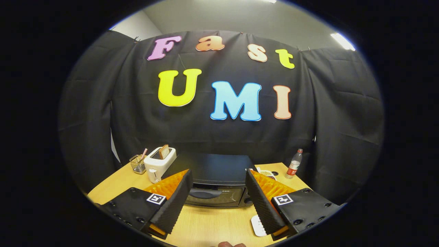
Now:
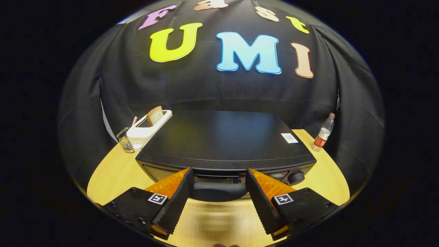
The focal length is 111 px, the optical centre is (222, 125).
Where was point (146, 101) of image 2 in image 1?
[153, 136]
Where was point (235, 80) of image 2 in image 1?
[224, 127]
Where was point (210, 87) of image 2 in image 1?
[204, 132]
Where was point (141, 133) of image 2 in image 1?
[155, 163]
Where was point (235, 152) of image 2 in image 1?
[214, 179]
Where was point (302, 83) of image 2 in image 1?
[280, 124]
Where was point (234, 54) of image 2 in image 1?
[224, 104]
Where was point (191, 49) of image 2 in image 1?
[192, 99]
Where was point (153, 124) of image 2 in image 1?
[163, 157]
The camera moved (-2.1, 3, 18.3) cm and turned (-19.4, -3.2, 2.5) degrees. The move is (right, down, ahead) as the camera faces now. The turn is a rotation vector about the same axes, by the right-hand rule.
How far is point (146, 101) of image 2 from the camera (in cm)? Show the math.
Same point in image 1: (153, 136)
Lens distortion: too large to triangulate
Estimated depth ≈ 51.4 cm
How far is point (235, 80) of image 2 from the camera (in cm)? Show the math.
Same point in image 1: (224, 127)
Lens distortion: too large to triangulate
Estimated depth ≈ 51.2 cm
